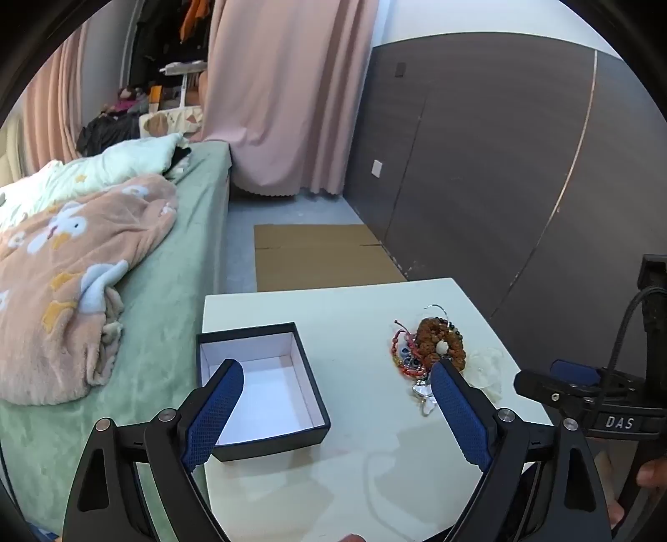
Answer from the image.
- What's the front-to-back distance from point (510,360) to point (384,257), relative to the camera? A rough figure will do.
- 96 cm
- At what distance from the camera does point (339,437) appear? A rough figure will do.
- 22 cm
- I'd like the distance from the camera to point (265,104). A rough figure will do.
- 110 cm
- Depth-wise, which is further back, point (521,143) or point (340,80)?
- point (340,80)
